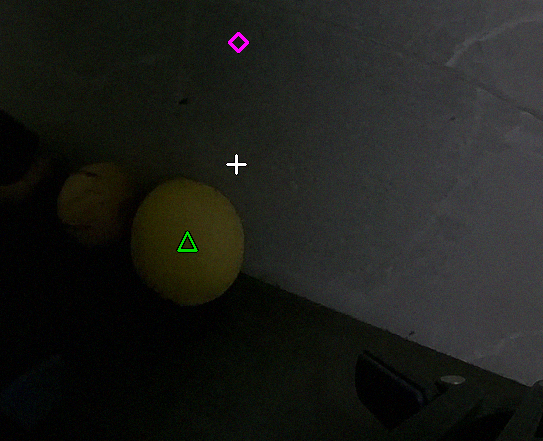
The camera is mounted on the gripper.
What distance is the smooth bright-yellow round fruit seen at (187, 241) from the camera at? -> 200 millimetres.
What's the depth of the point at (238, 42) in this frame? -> 194 millimetres.
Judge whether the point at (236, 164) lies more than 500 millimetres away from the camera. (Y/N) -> N.
